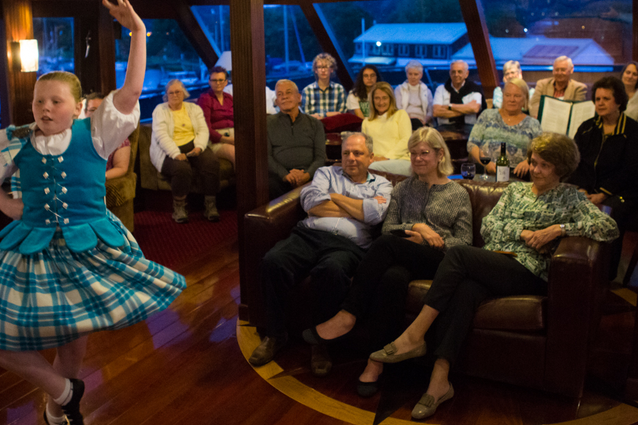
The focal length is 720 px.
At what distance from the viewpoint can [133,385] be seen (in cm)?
340

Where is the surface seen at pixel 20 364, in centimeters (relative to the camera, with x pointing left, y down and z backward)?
(106, 54, -253)

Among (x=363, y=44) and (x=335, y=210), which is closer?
(x=335, y=210)

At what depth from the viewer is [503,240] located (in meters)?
3.42

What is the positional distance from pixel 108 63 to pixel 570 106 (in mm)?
4338

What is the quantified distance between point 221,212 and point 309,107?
4.38ft

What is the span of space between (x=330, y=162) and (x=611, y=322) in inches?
99.1

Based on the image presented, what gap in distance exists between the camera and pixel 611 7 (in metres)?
7.15

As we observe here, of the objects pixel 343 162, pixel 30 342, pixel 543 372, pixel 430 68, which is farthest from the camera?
pixel 430 68

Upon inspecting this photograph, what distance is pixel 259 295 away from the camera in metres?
3.84

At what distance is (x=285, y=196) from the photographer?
4.04 m

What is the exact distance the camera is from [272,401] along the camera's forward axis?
10.8ft

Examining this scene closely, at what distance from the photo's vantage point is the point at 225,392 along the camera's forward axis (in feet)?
11.0

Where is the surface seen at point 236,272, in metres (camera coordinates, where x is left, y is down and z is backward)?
(0.56, 0.40, -4.89)

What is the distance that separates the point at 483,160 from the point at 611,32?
129 inches

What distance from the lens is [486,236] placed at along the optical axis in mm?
3519

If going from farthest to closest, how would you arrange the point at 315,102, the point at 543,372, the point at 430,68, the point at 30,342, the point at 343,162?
the point at 430,68 > the point at 315,102 > the point at 343,162 > the point at 543,372 > the point at 30,342

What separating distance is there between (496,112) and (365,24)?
12.4ft

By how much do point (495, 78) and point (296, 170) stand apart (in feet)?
12.5

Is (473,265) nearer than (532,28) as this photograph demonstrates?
Yes

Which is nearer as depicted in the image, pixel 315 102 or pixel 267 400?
pixel 267 400

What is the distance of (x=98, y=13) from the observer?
6956mm

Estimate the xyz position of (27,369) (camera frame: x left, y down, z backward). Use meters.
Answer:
(1.03, 0.56, -2.54)
